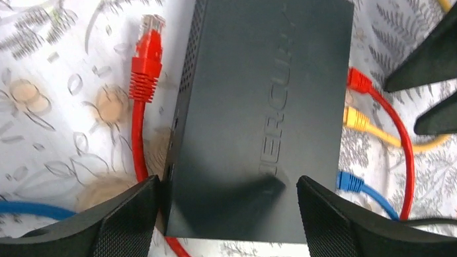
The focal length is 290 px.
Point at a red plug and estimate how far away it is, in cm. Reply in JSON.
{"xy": [145, 61], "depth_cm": 13.9}
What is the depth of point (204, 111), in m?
0.14
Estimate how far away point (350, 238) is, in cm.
8.3
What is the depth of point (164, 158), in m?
0.16
